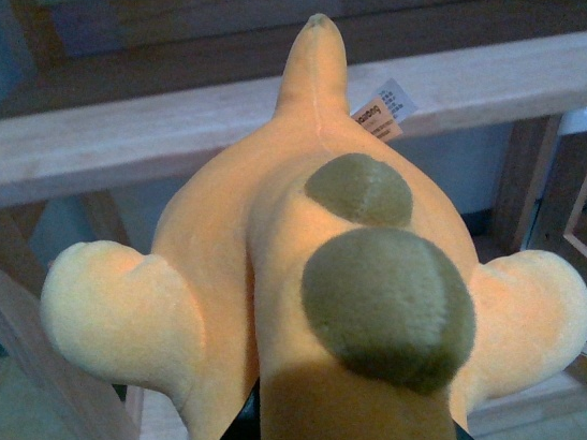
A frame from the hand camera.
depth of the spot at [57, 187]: 0.253 m
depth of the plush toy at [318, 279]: 0.062 m
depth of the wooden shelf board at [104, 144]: 0.271 m
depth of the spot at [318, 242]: 0.068 m
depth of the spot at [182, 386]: 0.120 m
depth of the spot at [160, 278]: 0.124 m
